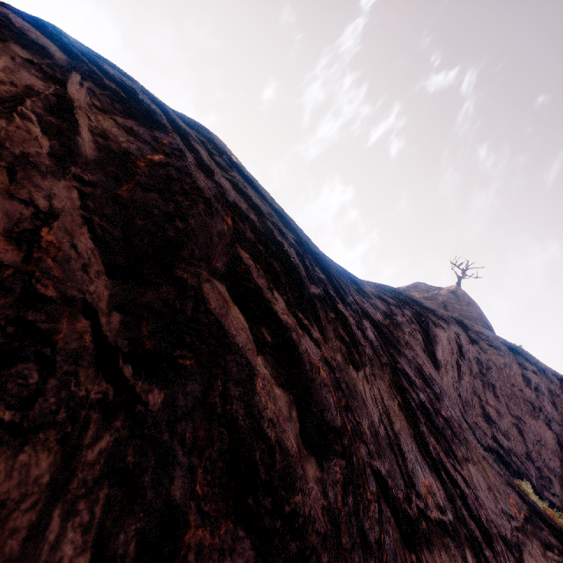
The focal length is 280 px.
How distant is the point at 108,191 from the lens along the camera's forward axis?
0.94 metres

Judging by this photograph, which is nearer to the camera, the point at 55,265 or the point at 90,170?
the point at 55,265

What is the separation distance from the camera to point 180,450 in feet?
2.26

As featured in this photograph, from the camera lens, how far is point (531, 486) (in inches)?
314

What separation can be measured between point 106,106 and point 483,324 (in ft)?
81.8

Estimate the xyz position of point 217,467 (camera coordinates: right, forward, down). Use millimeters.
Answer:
(-166, 733, 485)

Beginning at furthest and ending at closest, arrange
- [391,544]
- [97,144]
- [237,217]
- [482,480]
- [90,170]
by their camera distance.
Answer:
[482,480]
[237,217]
[391,544]
[97,144]
[90,170]

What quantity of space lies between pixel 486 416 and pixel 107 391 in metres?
11.4

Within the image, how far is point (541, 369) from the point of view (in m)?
12.4

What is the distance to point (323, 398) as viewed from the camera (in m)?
1.29

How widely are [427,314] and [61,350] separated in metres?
9.88

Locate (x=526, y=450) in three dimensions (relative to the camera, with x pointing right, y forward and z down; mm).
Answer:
(7874, 9047, 5442)

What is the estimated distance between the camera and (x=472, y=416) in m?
8.30

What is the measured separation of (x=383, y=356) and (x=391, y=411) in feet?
2.99

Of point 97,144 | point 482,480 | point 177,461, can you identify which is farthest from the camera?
point 482,480

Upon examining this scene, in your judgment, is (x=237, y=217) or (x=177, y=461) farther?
(x=237, y=217)

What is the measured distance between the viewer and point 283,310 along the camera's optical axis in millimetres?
1435

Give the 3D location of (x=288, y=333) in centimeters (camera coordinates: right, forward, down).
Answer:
(4, 133, 25)

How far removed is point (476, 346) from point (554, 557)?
8605 millimetres

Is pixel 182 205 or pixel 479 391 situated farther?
pixel 479 391

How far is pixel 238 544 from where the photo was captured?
675 millimetres

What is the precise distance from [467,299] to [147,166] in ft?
87.7

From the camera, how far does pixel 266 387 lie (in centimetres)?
101
